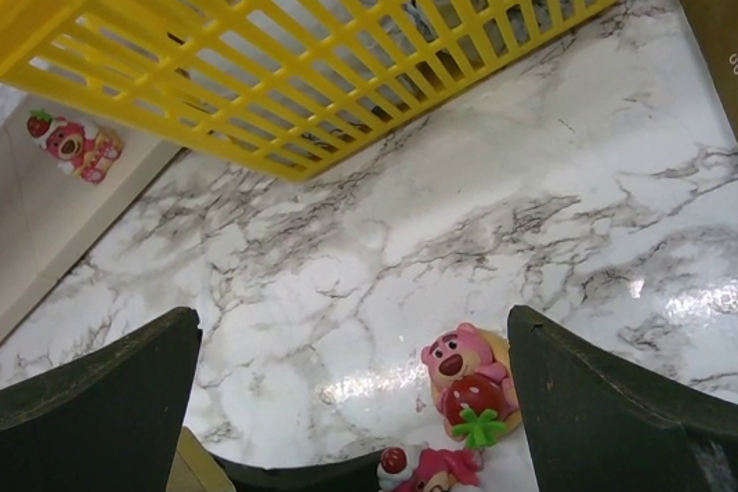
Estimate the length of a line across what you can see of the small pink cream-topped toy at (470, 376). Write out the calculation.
Actual size ≈ 6.6 cm
Edges: (457, 326), (489, 445)
Size in the image = √((489 - 457)² + (445 - 326)²) = 123 px
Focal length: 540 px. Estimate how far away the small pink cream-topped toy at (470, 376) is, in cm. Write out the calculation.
Depth = focal length · actual size / size in the image = 540 · 6.6 / 123 = 29.0 cm
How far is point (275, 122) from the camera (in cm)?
33.3
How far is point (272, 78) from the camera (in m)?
0.291
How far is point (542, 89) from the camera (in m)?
0.342
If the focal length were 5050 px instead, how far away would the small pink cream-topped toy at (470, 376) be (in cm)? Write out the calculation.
Depth = focal length · actual size / size in the image = 5050 · 6.6 / 123 = 271.0 cm
